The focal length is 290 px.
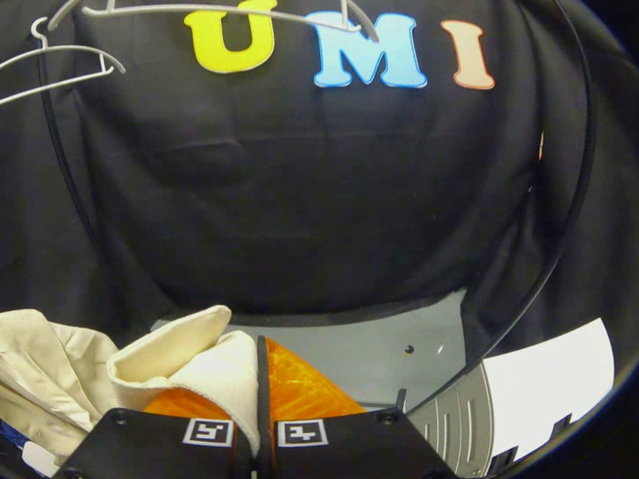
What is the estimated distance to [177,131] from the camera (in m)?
0.78

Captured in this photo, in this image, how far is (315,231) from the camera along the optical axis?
40.36 inches

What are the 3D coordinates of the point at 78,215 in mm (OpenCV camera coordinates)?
(-936, -95, 803)

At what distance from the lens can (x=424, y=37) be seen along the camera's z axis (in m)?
0.63

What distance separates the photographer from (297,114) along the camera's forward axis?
0.78m

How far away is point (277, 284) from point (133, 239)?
0.65 m

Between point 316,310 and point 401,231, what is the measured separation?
0.57 meters

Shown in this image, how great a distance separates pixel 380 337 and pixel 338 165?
898 millimetres

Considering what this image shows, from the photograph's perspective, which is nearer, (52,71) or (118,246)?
(52,71)

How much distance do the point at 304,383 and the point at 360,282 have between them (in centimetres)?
112.4

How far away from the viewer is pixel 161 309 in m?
1.16

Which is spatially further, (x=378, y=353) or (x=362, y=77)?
(x=378, y=353)

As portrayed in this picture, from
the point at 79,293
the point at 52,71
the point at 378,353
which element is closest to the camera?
the point at 52,71

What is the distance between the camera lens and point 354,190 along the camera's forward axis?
0.94m

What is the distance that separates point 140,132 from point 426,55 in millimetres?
1013

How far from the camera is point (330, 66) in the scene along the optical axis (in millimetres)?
697

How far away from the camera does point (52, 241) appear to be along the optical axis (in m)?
0.70

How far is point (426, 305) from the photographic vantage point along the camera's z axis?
4.511 ft

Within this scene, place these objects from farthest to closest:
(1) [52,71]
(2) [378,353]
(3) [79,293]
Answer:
(2) [378,353], (3) [79,293], (1) [52,71]

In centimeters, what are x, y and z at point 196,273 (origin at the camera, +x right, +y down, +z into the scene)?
(-50.8, 17.0, 109.4)

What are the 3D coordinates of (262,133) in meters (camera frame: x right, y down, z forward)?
(-0.168, -0.377, 0.808)

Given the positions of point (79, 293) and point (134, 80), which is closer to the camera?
point (134, 80)

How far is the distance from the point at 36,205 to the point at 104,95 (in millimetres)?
542
